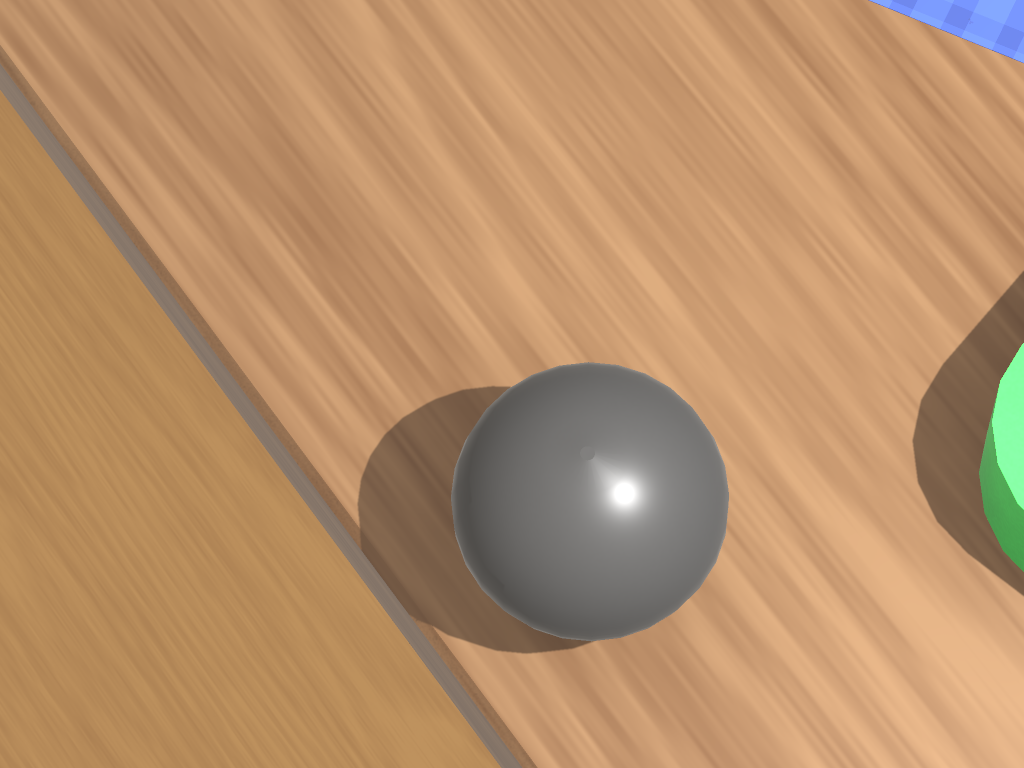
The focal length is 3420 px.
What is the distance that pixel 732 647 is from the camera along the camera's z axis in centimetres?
63.4

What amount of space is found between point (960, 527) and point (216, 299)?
0.491ft

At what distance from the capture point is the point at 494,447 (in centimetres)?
60.4

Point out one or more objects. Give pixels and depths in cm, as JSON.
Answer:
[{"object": "ball", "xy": [590, 501], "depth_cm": 59.4}]

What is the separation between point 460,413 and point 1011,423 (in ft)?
0.347

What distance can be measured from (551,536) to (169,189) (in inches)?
4.93

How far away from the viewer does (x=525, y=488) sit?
0.597 metres

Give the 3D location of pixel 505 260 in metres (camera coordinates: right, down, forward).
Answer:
(-0.001, -0.024, 0.665)

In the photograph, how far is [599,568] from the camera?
597 millimetres

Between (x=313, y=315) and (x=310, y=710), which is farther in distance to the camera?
(x=310, y=710)

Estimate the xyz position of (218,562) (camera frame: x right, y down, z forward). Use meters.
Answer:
(-0.115, 0.070, 1.347)

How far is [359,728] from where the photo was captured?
1320mm

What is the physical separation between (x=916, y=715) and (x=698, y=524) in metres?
0.061

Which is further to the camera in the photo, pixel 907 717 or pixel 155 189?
pixel 155 189

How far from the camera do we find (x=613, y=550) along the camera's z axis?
59.6 cm

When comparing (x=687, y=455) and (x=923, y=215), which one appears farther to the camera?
(x=923, y=215)

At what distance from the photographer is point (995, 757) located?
625mm

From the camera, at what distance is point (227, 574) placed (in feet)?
4.411
